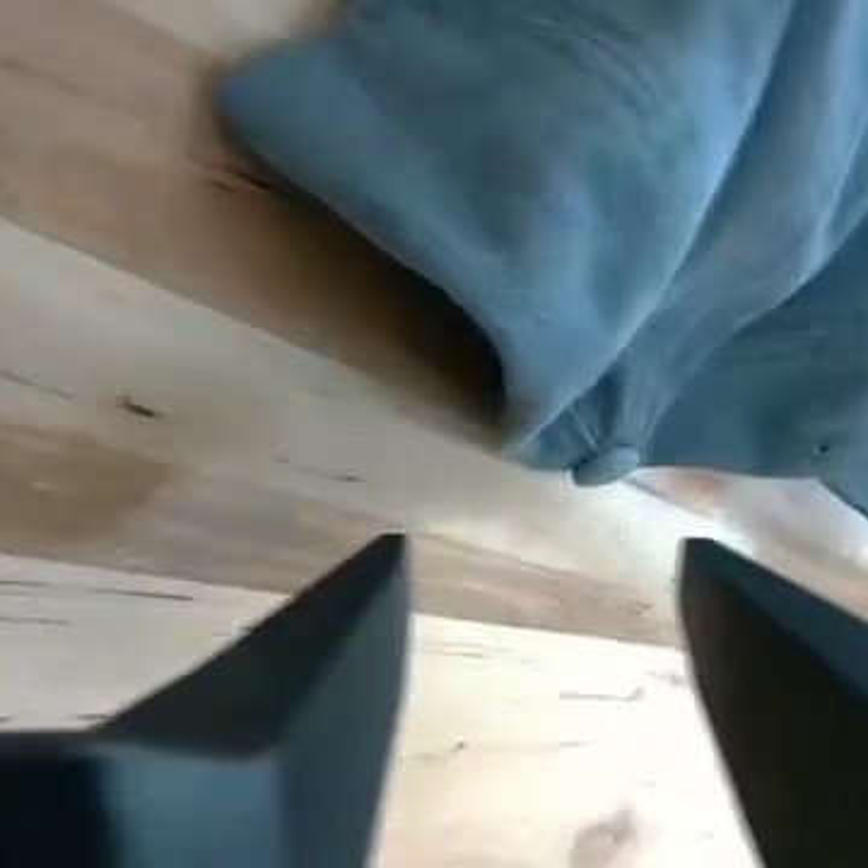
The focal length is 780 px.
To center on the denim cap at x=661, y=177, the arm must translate right.
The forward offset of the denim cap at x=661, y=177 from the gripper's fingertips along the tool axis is 0.036 meters.
